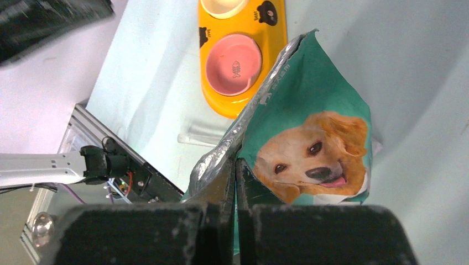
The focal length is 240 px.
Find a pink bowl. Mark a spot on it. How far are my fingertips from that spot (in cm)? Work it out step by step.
Where the fingertips would meet: at (235, 161), depth ≈ 14.9 cm
Pink bowl: at (233, 64), depth ≈ 52.1 cm
Forward = object depth - fingertip depth = 52.1 - 14.9 = 37.2 cm
Right of the fingertips ≈ -0.6 cm
Down from the fingertips ≈ -16.7 cm
Straight-line distance = √(forward² + right² + down²) = √(37.2² + (-0.6)² + (-16.7)²) = 40.8 cm
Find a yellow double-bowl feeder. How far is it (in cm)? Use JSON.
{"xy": [241, 24], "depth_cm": 48.9}
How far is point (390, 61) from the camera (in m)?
0.409
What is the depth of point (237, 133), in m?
0.138
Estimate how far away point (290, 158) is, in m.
0.178
